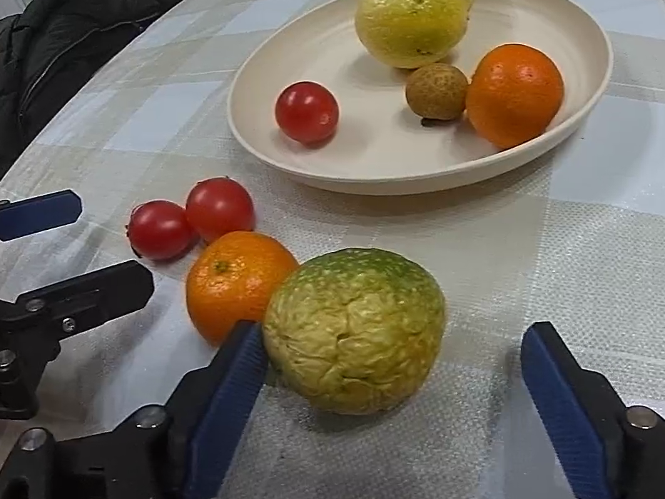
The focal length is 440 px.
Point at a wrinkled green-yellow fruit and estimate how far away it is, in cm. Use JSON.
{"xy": [355, 330], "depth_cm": 10.1}
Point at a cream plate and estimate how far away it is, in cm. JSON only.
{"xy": [580, 41], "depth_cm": 20.5}
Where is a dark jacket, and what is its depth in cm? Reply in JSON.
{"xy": [66, 48], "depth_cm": 58.3}
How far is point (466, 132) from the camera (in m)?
0.191
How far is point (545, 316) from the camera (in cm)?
13.3
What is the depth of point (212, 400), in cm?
7.9
